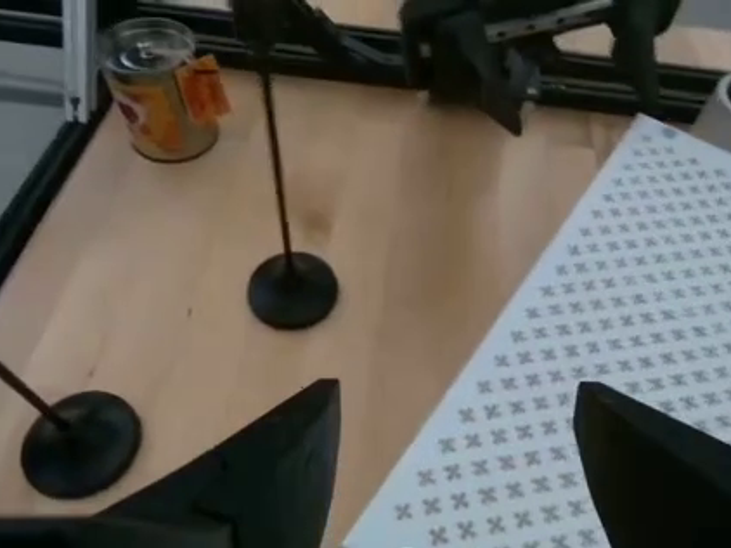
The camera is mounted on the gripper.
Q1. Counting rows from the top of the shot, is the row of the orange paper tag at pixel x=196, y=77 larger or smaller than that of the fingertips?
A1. smaller

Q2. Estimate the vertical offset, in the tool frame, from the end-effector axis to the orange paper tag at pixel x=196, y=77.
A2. 0.073 metres up

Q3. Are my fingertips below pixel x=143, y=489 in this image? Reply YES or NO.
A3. NO

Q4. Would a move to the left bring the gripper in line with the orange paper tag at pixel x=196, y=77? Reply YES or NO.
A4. YES

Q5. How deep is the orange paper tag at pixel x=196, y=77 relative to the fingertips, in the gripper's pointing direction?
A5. 0.383 metres

